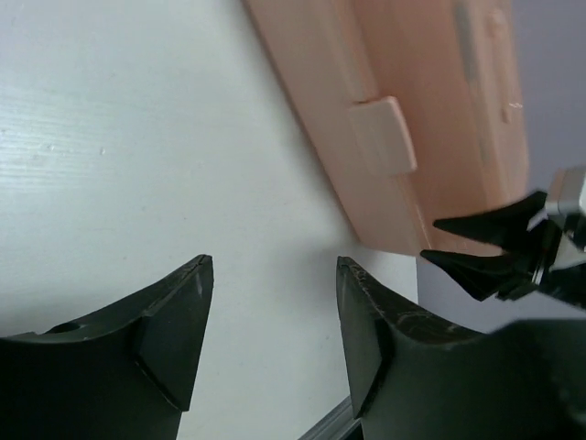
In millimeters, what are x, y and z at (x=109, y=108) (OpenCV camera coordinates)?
(-136, -88, 275)

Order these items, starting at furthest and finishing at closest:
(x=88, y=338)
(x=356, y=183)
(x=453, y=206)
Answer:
(x=356, y=183)
(x=453, y=206)
(x=88, y=338)

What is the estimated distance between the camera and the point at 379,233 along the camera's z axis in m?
0.501

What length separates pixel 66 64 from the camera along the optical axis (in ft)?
0.826

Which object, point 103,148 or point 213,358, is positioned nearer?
point 103,148

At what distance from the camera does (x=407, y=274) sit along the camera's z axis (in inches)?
27.78

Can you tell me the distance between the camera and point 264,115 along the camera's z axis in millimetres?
403

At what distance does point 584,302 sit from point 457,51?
9.72 inches

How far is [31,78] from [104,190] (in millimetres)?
86

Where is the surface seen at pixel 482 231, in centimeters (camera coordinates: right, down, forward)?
(20.5, 0.8, 37.3)

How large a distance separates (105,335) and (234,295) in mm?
307

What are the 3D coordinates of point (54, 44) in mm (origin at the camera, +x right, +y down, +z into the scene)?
(-160, -124, 246)

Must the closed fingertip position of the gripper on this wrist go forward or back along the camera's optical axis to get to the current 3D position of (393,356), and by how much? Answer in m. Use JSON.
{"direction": "back", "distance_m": 0.080}

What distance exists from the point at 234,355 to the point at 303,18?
0.339m

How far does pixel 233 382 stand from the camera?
0.370 m

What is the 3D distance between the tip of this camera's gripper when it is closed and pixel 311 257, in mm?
324

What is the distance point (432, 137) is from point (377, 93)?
2.88 inches

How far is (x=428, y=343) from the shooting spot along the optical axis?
0.056 meters

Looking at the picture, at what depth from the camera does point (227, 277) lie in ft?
1.196

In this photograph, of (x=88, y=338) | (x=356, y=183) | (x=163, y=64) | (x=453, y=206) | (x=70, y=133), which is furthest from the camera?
(x=356, y=183)

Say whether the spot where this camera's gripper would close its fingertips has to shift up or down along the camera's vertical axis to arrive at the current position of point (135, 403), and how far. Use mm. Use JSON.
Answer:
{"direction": "down", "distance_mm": 22}

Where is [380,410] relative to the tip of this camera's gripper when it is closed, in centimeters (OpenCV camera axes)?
(2.7, 2.6, -6.8)

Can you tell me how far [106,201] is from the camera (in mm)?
274

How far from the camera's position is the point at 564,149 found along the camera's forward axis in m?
0.620

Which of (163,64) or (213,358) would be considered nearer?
(163,64)

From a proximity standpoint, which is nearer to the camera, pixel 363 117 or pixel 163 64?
pixel 163 64

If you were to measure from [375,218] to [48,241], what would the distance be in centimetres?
37.3
